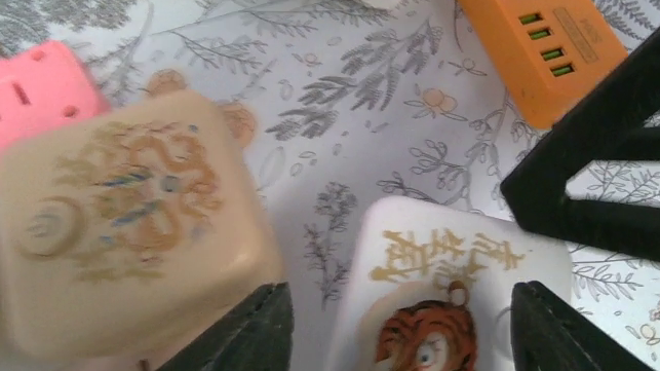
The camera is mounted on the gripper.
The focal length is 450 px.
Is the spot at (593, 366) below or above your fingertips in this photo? below
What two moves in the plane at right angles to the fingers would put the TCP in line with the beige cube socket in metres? left: 0.062 m and up: 0.006 m
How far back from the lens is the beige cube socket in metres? approximately 0.105 m
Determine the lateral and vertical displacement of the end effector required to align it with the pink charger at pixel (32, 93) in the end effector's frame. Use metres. left: 0.164 m and up: 0.010 m
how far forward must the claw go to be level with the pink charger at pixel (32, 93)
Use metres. approximately 0.114 m
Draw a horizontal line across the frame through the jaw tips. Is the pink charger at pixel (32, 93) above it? yes
